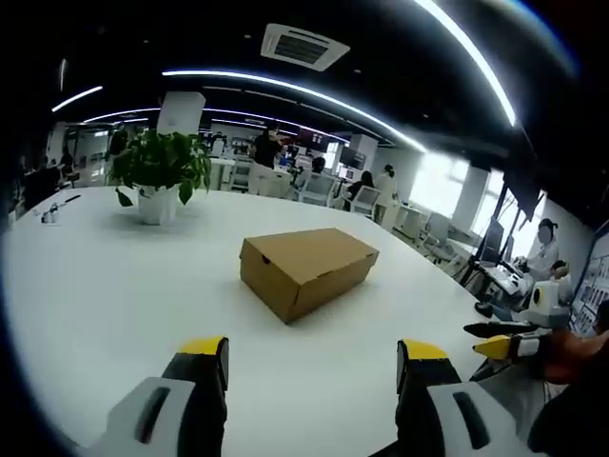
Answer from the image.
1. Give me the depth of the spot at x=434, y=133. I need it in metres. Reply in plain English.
I'd estimate 3.46 metres.
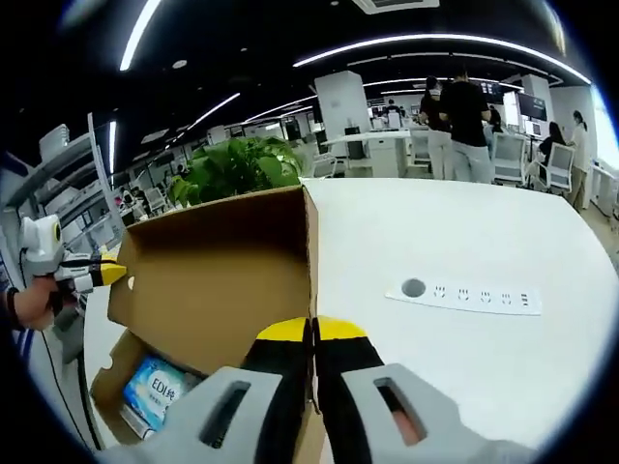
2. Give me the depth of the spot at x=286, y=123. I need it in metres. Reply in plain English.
I'd estimate 5.14 metres.
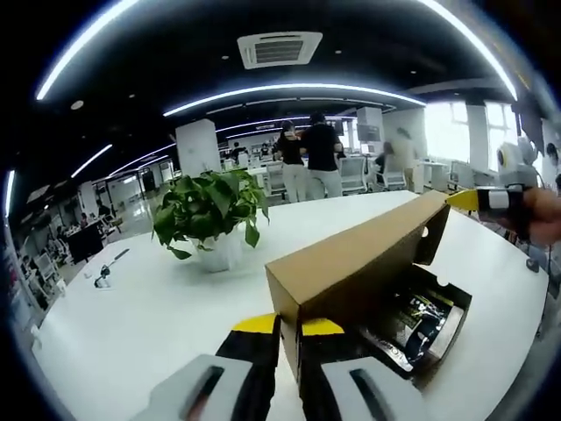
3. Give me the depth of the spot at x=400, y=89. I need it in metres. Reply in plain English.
I'd estimate 3.01 metres.
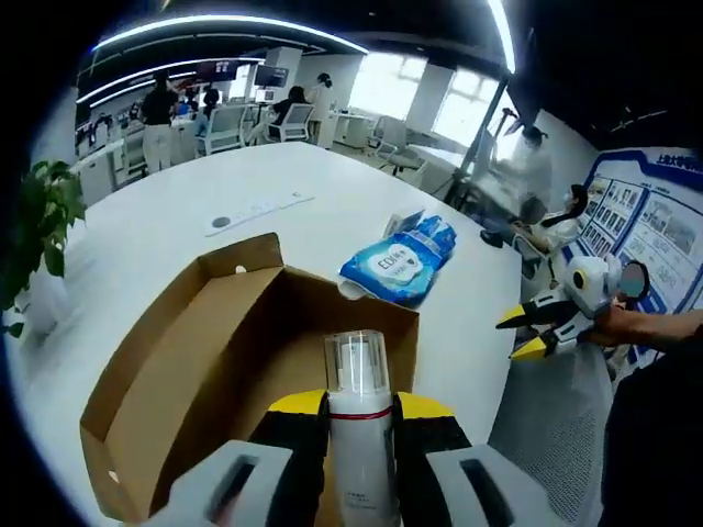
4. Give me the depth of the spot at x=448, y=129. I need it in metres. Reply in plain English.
I'd estimate 3.34 metres.
